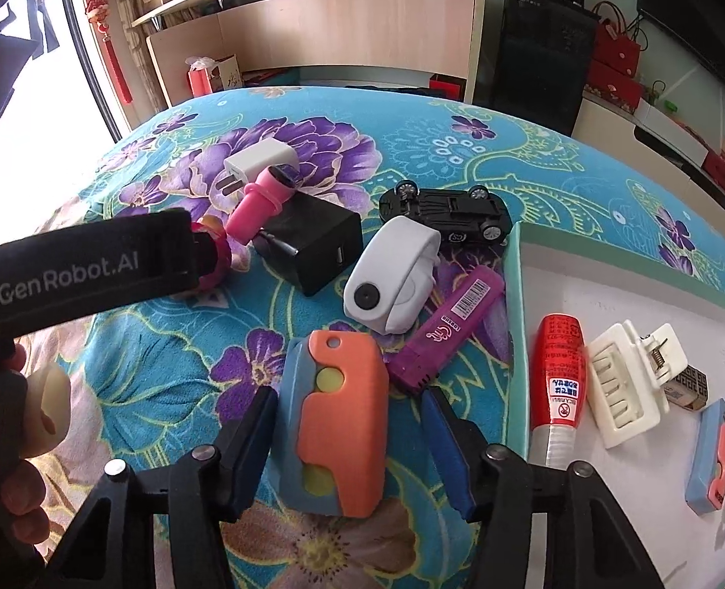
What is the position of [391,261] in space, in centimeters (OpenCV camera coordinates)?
(1.1, -1.2, 11.2)

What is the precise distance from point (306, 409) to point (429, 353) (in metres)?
0.06

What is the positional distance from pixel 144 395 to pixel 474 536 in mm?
163

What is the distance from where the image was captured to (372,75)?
1264 millimetres

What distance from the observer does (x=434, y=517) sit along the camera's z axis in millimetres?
94

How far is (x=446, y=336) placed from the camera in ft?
0.43

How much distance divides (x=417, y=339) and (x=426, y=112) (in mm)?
253

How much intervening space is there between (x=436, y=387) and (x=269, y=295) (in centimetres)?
9.4

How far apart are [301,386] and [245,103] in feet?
1.24

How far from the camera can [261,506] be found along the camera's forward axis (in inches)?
3.75

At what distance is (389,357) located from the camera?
13.6 cm

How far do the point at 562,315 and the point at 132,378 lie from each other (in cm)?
21.5

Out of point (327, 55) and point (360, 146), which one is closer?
point (360, 146)

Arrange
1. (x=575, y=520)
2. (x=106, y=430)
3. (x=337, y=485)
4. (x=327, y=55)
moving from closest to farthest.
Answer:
1. (x=575, y=520)
2. (x=337, y=485)
3. (x=106, y=430)
4. (x=327, y=55)

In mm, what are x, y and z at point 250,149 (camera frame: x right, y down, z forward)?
(-83, -112, 206)

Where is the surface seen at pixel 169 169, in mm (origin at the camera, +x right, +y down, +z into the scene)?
(-180, -122, 235)

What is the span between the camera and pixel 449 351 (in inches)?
5.03

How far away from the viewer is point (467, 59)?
3.118 ft

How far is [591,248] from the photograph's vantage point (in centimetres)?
14.4

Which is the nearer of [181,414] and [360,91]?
[181,414]

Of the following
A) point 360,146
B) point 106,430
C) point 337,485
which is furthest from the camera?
point 360,146

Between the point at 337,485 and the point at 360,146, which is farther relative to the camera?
the point at 360,146

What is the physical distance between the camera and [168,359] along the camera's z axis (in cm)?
13.2
